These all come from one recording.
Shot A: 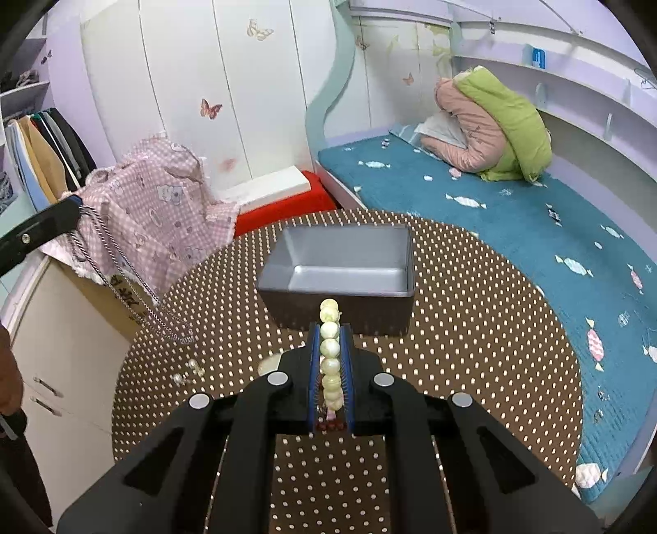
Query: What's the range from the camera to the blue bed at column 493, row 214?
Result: 80.9 cm
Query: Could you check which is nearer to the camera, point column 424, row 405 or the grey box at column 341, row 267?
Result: Point column 424, row 405
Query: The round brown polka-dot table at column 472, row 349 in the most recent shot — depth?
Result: 21.6 cm
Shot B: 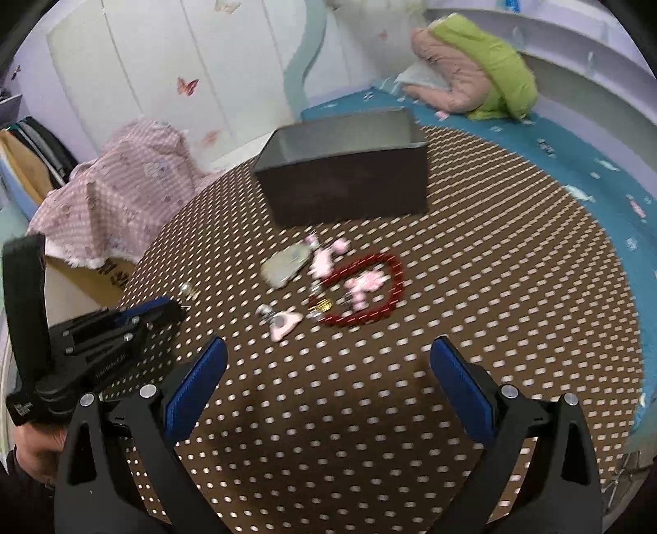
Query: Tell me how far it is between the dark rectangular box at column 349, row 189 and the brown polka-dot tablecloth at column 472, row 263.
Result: 11.3 cm
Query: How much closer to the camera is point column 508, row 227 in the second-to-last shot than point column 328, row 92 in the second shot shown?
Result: 53.7 cm
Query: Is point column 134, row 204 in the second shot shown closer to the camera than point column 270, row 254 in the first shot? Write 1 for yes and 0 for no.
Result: 0
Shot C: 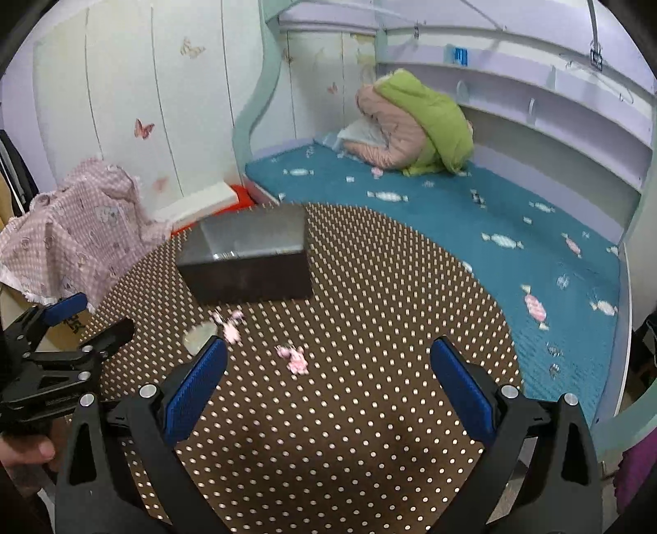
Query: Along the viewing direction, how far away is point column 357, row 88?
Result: 151.7 cm
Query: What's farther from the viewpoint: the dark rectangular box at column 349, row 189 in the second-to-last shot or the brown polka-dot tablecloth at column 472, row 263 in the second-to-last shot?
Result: The dark rectangular box
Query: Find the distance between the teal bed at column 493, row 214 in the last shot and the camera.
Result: 90.2 cm
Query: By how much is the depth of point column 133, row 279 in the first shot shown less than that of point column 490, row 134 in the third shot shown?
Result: 42.3 cm
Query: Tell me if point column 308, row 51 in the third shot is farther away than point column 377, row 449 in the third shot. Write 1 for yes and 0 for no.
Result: 1
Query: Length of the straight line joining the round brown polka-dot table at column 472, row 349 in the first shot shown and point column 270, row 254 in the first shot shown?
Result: 23.0 cm
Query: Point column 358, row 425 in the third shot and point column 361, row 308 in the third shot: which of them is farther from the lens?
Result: Point column 361, row 308 in the third shot
